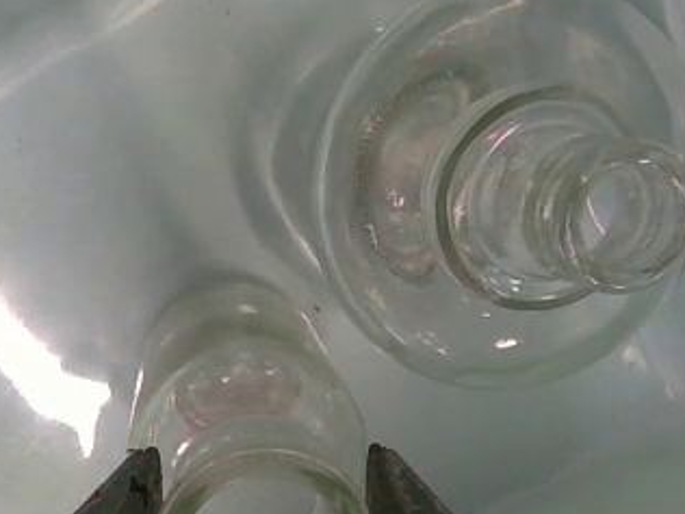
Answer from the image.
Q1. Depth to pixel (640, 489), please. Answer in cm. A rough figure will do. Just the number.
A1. 22

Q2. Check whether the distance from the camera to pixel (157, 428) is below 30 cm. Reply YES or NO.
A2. YES

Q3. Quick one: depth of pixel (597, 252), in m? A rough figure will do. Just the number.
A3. 0.13

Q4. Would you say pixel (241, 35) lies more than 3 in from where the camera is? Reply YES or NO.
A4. YES

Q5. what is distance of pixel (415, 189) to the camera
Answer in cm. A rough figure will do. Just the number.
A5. 15

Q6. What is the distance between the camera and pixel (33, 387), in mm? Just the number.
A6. 201

